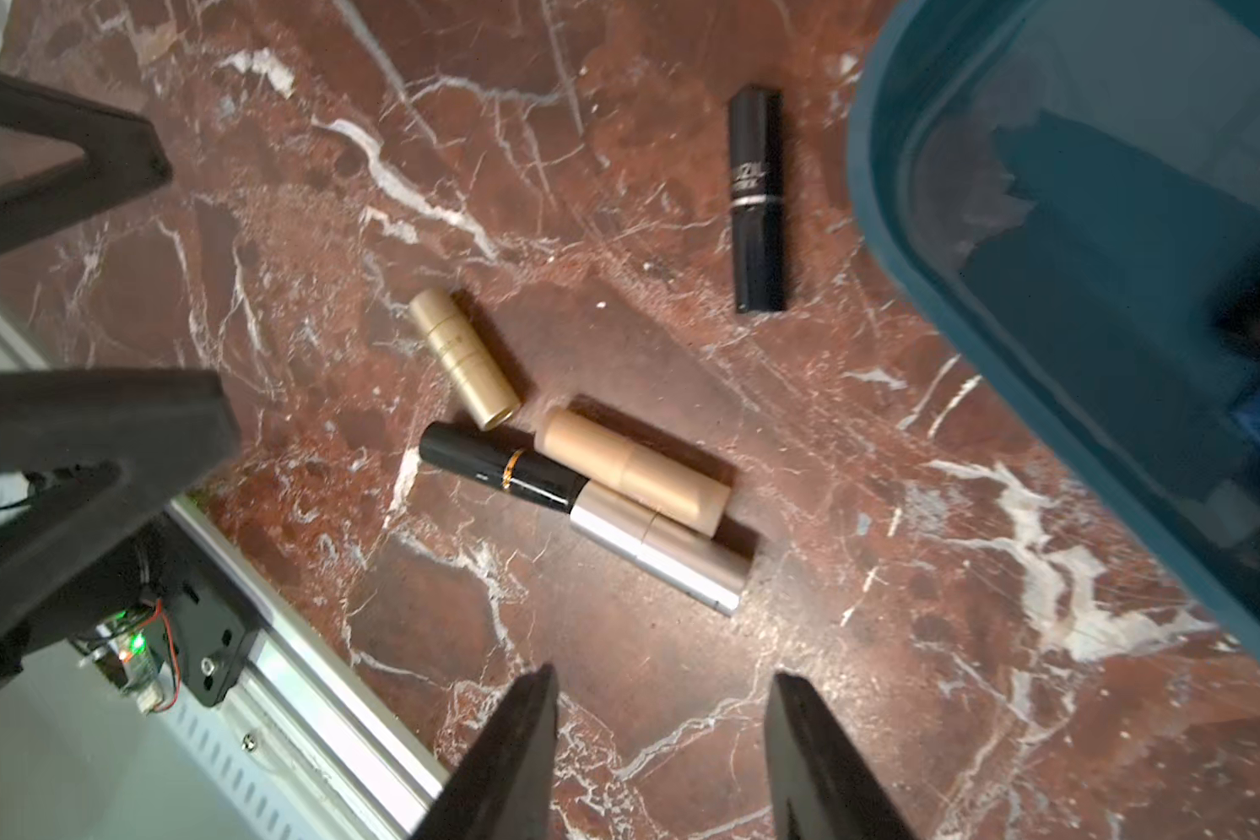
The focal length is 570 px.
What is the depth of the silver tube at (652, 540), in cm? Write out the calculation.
True span ≈ 7.4 cm
Opposite edges: (576, 499), (742, 590)
Span in pixels = √((742 - 576)² + (590 - 499)²) = 189 px
Depth = focal length × true span / span in pixels = 570 × 7.4 / 189 = 22.3 cm
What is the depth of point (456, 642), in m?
0.29
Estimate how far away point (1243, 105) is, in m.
0.17
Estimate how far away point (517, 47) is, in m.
0.25
